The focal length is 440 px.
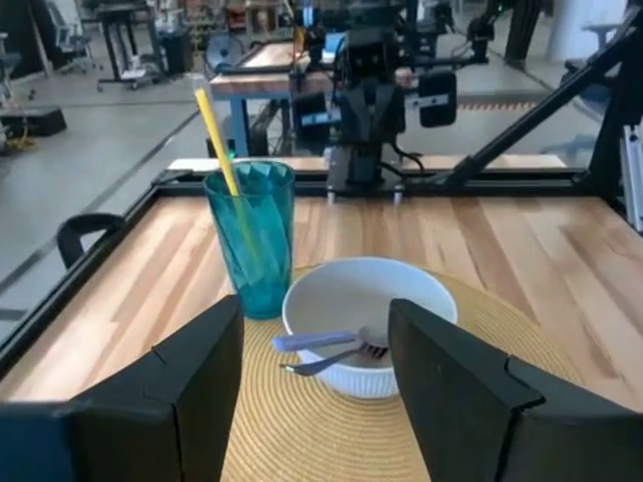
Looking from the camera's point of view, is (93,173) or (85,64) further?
(85,64)

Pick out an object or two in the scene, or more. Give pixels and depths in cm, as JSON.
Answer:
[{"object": "bowl", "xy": [370, 265], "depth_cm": 46.3}, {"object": "cup", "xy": [253, 229], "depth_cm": 42.7}]

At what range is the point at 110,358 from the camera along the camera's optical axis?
451 millimetres

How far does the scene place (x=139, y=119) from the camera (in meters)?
4.768

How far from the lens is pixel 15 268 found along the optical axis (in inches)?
89.80

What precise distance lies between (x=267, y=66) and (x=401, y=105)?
1.715m

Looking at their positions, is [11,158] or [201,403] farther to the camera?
[11,158]

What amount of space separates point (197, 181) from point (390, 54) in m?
0.464

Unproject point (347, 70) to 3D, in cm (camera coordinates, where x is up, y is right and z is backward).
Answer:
(20.7, 3.1, -53.1)

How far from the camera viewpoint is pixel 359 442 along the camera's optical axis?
367 mm

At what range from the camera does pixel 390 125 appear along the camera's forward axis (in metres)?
0.525

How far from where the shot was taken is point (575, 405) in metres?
0.061

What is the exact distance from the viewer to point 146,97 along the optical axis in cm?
521.9

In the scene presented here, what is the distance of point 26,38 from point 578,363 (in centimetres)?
653.0

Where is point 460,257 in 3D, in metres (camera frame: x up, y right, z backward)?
(-0.023, 0.186, -0.604)

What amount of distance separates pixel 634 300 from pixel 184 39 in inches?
236.77

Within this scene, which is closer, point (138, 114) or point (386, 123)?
point (386, 123)

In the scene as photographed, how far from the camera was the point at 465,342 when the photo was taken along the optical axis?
8.2 cm
